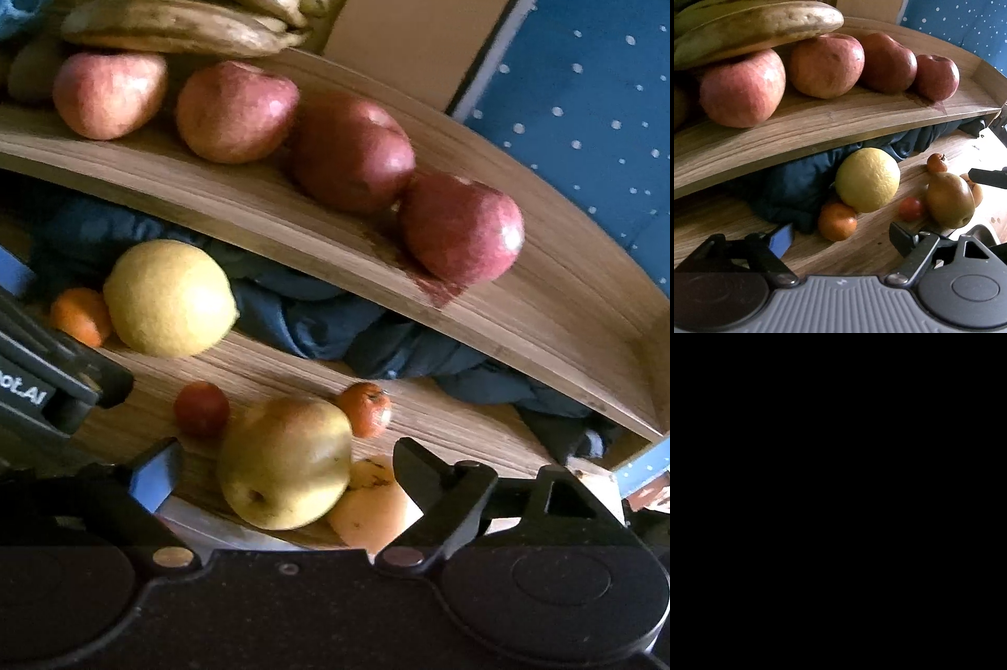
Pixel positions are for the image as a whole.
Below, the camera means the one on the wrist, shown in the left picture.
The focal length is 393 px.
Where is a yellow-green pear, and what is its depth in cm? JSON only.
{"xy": [285, 476], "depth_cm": 13.1}
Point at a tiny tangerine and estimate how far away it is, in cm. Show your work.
Position in the image: (366, 409)
Endpoints: (352, 384), (381, 433)
Size in pixels = √((381 - 352)² + (433 - 384)²) = 57 px
Actual size ≈ 3.0 cm
Distance = focal length · actual size / size in pixels = 393 · 3.0 / 57 = 20.7 cm
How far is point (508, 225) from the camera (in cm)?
16.8
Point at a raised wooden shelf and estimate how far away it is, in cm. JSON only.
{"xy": [521, 313], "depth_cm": 22.0}
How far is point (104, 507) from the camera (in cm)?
6.8
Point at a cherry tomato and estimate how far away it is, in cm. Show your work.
Position in the image: (202, 408)
Endpoints: (191, 437), (211, 383)
Size in pixels = √((211 - 191)² + (437 - 383)²) = 58 px
Actual size ≈ 2.6 cm
Distance = focal length · actual size / size in pixels = 393 · 2.6 / 58 = 17.6 cm
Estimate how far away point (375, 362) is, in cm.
22.5
